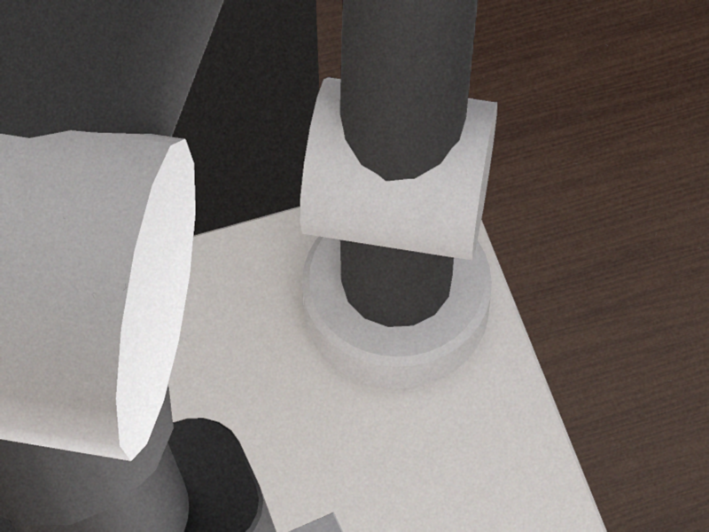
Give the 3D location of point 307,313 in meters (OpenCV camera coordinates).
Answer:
(-0.025, 0.026, 1.126)

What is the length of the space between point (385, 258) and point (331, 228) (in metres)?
0.047

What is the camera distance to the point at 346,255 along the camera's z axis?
107.8cm

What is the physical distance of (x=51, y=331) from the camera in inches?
18.44

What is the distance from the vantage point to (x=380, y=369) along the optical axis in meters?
1.112

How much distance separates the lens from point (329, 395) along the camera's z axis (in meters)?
1.134

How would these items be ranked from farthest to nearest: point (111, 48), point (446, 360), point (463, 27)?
point (446, 360)
point (463, 27)
point (111, 48)

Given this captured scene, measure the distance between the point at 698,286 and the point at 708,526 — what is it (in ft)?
0.873

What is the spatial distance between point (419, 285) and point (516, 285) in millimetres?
1087

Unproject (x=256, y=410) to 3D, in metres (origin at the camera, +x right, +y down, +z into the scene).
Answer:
(-0.053, 0.079, 1.130)

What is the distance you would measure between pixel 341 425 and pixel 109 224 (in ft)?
2.179

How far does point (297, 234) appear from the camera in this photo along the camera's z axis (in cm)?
118.3

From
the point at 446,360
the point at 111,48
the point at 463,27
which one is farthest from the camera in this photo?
the point at 446,360

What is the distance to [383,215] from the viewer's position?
39.38 inches

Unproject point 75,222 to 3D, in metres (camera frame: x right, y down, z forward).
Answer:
(-0.063, -0.010, 0.470)

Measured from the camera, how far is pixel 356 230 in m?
1.012

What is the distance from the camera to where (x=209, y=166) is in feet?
5.796

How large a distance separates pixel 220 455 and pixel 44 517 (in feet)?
0.259

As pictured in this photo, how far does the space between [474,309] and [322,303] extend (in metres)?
0.082

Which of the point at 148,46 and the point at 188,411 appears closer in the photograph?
the point at 148,46

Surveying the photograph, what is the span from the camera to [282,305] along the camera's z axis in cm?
116.1

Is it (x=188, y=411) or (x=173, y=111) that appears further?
(x=188, y=411)
